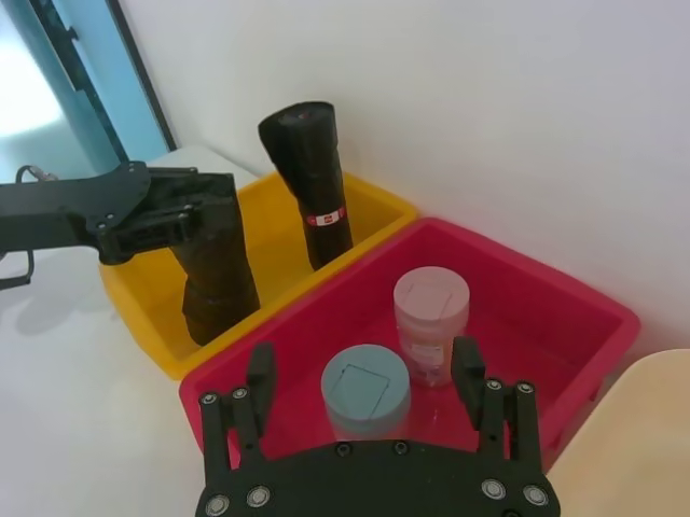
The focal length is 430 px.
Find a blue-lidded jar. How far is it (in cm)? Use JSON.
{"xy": [366, 393], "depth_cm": 23.0}
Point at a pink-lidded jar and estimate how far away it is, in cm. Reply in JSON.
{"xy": [431, 307], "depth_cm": 27.3}
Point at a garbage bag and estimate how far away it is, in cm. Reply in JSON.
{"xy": [217, 270], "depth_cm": 30.4}
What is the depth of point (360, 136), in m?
0.404
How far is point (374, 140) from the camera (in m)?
0.392
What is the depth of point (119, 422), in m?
0.343
